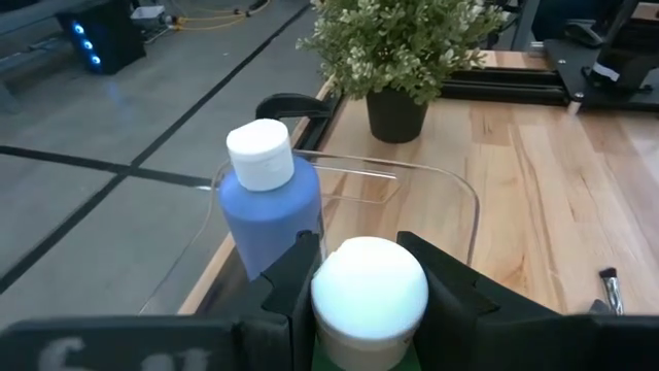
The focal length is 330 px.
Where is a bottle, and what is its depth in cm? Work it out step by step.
Position in the image: (271, 205)
Endpoints: (223, 212), (316, 175)
Size in the image = √((316 − 223)² + (212 − 175)²) = 100 px
Real size ≈ 4.6 cm
Distance = focal length × real size / size in the image = 330 × 4.6 / 100 = 15.2 cm
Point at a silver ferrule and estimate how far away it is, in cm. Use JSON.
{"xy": [612, 284], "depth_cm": 25.3}
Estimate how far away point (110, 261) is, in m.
1.33
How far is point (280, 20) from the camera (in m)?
3.51
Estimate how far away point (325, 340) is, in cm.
7.7
